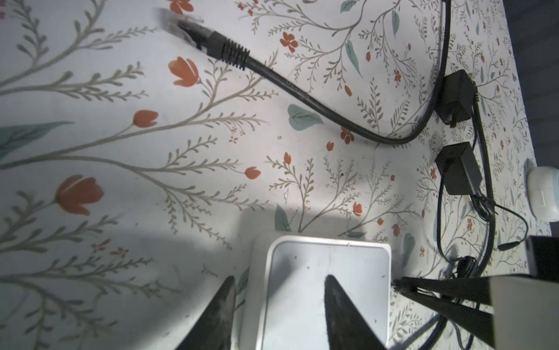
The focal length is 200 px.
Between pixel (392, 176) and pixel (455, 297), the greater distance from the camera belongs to pixel (392, 176).
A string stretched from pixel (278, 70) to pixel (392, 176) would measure 143 millimetres.
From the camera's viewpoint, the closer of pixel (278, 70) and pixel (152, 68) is pixel (152, 68).
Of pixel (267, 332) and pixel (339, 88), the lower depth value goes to pixel (267, 332).
